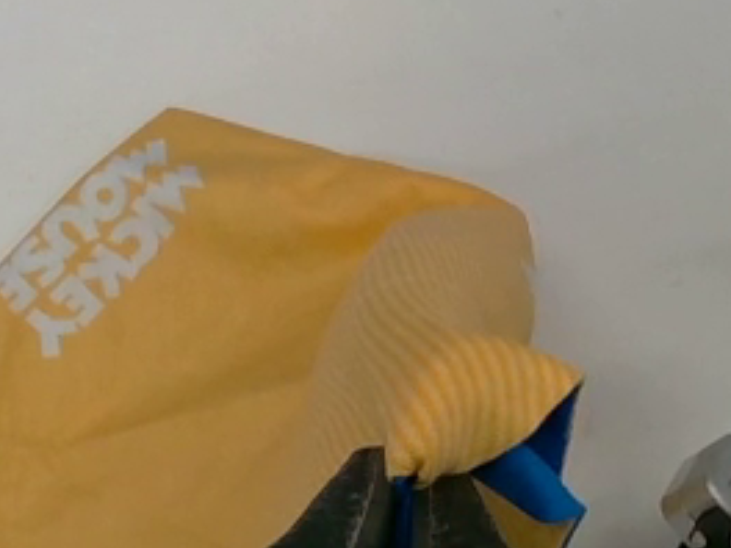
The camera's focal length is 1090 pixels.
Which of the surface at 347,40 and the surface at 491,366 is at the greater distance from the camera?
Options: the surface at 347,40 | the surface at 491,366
the surface at 347,40
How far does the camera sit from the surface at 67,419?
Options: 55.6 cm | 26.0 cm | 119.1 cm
55.6 cm
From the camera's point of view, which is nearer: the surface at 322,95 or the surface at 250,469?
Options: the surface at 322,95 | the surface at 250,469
the surface at 250,469
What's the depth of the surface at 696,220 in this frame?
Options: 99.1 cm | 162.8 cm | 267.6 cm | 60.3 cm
60.3 cm
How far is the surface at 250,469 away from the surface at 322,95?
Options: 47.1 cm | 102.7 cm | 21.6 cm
21.6 cm
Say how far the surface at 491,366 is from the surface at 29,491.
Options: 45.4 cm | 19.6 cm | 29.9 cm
45.4 cm
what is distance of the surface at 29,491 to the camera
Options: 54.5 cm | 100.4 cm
54.5 cm
